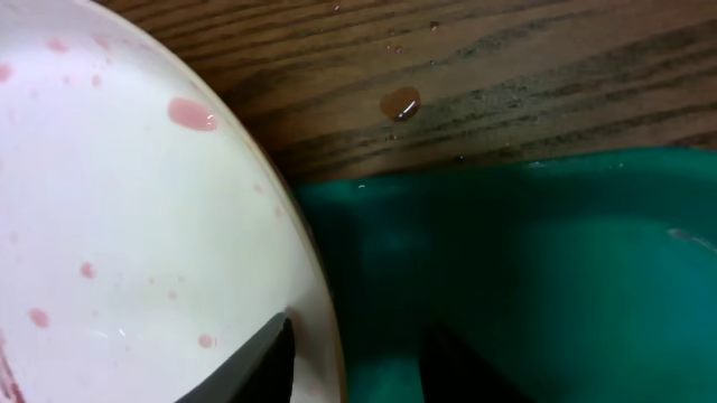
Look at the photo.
[request] Is more or less of the tray seen at (538,258) found on the photo's left half than on its right half?
[reply] Less.
[request] Poking the tray seen at (538,258) so it moves toward the image's vertical centre line: right or left side?
[reply] Right.
